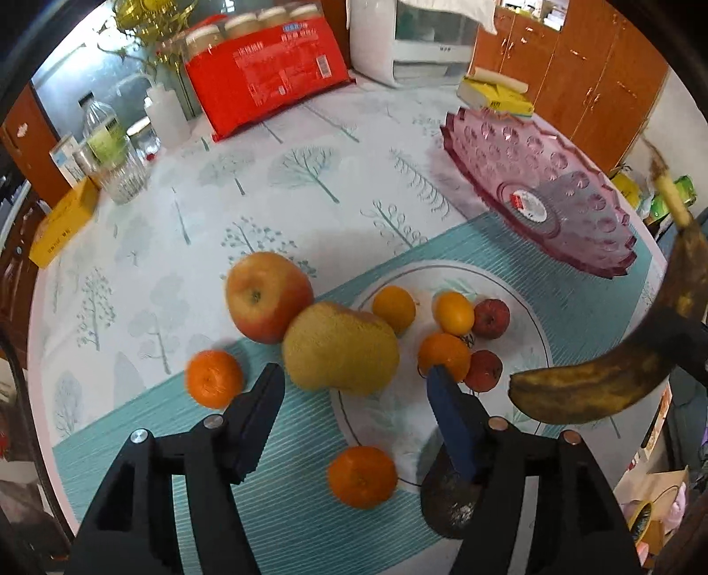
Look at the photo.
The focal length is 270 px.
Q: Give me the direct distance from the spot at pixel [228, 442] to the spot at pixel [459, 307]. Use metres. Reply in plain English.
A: Best guess: 0.180 meters.
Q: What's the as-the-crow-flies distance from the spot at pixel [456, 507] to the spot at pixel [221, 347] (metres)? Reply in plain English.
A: Around 0.213 meters.
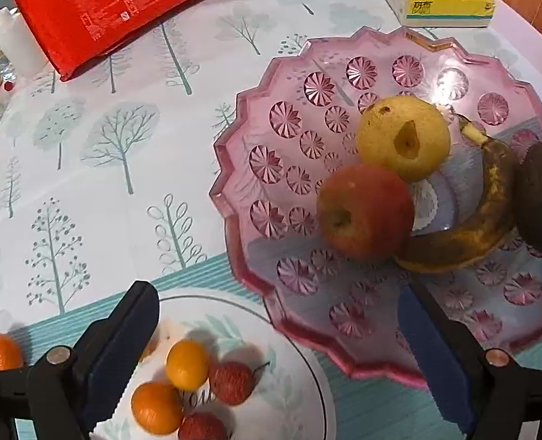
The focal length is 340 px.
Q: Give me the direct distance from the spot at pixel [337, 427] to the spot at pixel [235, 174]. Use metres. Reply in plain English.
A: Best guess: 0.187 meters.
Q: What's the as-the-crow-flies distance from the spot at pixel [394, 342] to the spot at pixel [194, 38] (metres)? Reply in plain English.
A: Around 0.399 meters.
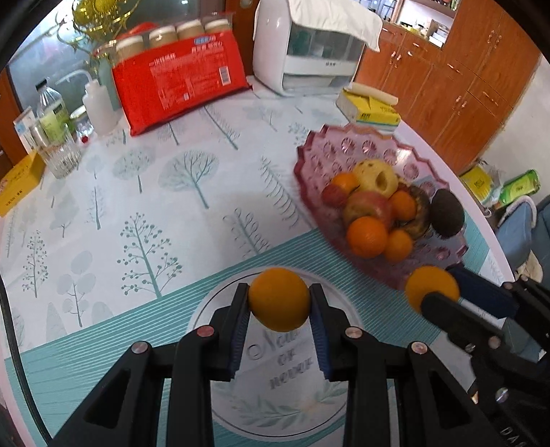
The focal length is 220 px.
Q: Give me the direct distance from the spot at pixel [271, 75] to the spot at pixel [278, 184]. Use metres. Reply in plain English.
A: Best guess: 0.305 meters.
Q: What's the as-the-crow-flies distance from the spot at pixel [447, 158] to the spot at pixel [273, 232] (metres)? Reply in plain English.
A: Around 1.850 meters.
